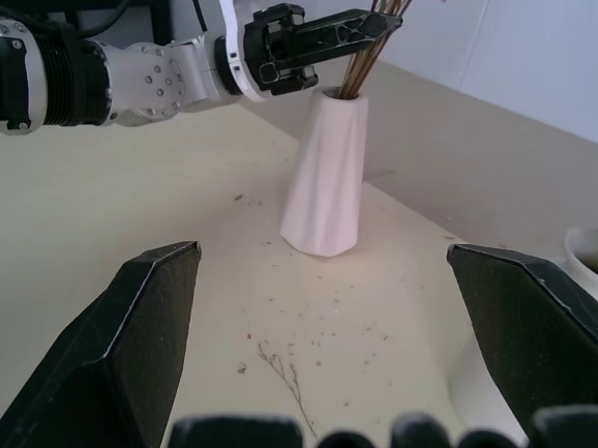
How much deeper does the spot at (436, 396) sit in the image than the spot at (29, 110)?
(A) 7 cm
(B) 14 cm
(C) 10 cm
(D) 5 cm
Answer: (D) 5 cm
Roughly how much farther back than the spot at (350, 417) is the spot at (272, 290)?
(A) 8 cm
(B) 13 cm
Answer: (A) 8 cm
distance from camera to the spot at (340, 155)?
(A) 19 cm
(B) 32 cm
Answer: (B) 32 cm
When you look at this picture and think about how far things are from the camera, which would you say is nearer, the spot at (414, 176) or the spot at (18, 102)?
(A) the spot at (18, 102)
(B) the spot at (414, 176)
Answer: (A) the spot at (18, 102)
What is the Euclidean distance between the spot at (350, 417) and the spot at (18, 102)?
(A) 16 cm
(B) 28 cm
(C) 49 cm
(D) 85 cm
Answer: (B) 28 cm
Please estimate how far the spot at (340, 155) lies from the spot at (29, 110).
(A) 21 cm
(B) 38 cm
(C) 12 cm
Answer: (A) 21 cm
